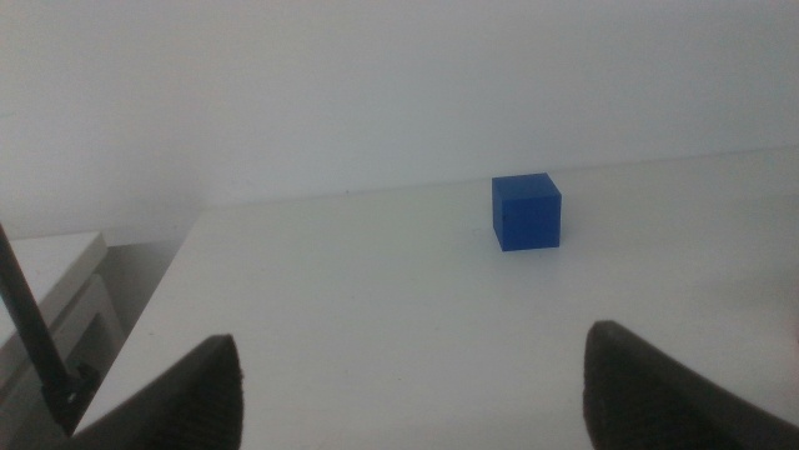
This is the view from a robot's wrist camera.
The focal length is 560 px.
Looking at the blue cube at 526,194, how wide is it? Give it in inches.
2
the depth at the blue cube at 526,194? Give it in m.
0.48
